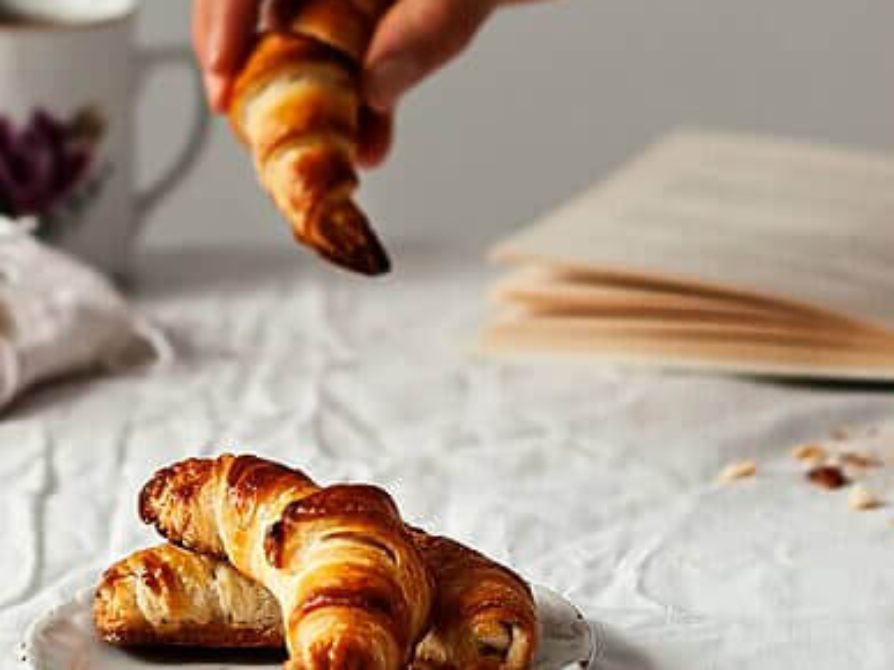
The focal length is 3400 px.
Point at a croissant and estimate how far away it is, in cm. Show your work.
Location: (313, 123)
Edge pixels: (308, 3), (322, 255)
Span in pixels = sqrt((322 - 308)^2 + (255 - 3)^2) = 252 px
Physical span ≈ 7.0 cm
Distance = focal length * physical span / span in pixels = 3400 * 7.0 / 252 = 94.4 cm
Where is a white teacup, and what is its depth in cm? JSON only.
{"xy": [19, 112], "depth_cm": 110.1}
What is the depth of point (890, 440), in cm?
97.6
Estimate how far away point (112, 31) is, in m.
1.117
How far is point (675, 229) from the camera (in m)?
1.089
